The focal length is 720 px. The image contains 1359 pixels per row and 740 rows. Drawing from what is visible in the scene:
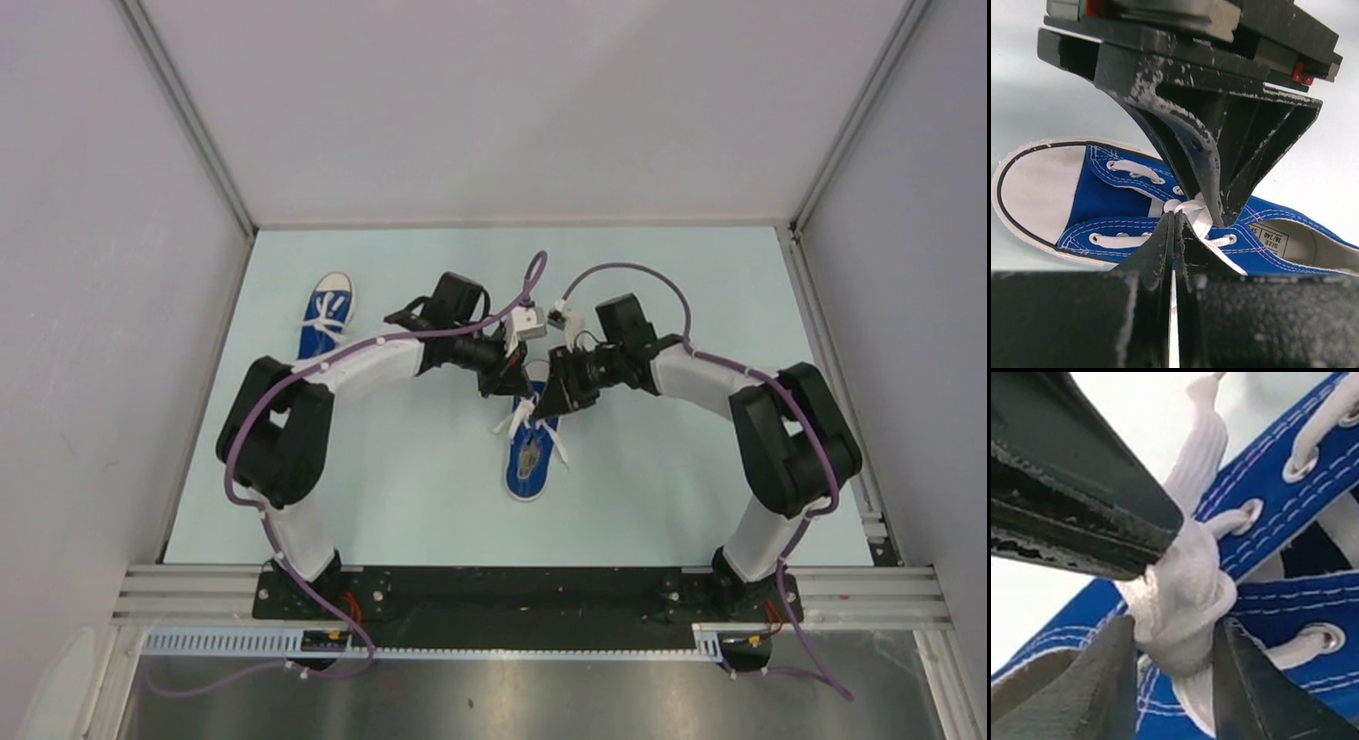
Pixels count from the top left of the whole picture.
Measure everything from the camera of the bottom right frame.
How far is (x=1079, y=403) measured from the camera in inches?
4.48

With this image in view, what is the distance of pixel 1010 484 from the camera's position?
9.2 cm

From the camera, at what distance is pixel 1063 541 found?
10.4cm

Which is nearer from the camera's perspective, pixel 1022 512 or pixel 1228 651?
pixel 1022 512

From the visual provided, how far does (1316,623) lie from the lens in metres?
0.145

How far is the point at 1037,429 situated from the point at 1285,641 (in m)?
0.073

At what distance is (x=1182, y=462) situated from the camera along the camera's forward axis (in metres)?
0.169

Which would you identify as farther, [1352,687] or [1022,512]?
[1352,687]

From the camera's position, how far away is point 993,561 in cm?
33.6

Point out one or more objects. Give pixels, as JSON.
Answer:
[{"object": "bunched lace knot", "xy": [1180, 590]}]

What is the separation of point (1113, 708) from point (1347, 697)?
0.081 meters

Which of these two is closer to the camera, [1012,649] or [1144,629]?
[1144,629]

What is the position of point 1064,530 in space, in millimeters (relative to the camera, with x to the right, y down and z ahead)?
(-16, -4, 102)

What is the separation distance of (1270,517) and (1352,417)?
26 millimetres

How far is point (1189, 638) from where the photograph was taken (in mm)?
133

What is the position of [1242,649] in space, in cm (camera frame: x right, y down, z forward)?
(1.1, 1.6, 12.1)

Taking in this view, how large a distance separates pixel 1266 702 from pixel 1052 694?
3.0cm

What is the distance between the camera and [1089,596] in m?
0.195
